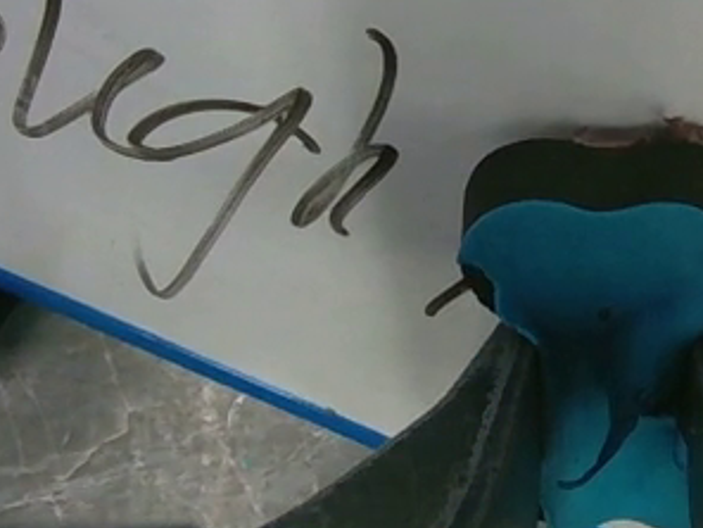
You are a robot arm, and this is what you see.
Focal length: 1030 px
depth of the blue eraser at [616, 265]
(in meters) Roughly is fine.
0.12 m
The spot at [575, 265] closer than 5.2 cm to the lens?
no
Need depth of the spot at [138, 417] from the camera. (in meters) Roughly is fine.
0.24 m
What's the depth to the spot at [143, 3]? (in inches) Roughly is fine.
6 in
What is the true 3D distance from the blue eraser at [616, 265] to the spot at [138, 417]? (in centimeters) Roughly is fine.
14 cm
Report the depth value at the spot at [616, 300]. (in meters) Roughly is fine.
0.12 m
